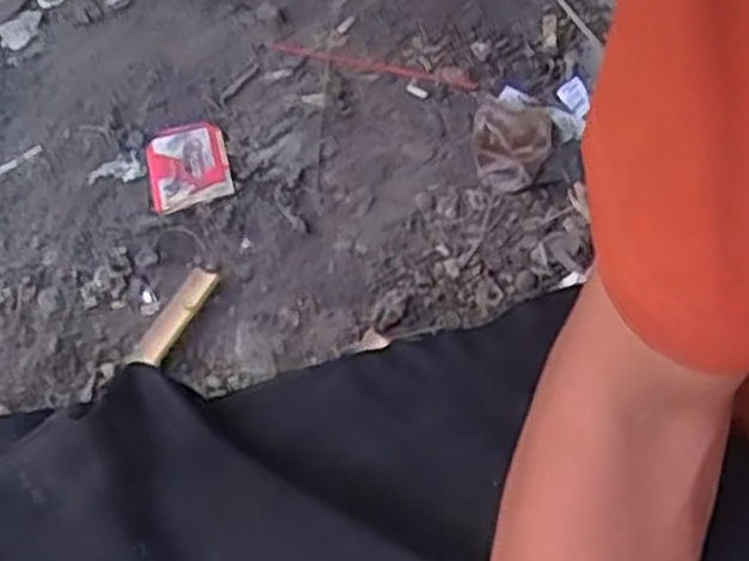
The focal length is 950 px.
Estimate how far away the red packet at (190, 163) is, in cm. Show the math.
Edges: (148, 177), (229, 159)
Actual size ≈ 8.2 cm
Apparent size = √((229 − 148)² + (177 − 159)²) = 83 px
Distance from the camera = focal length × actual size / apparent size = 950 × 8.2 / 83 = 93.9 cm
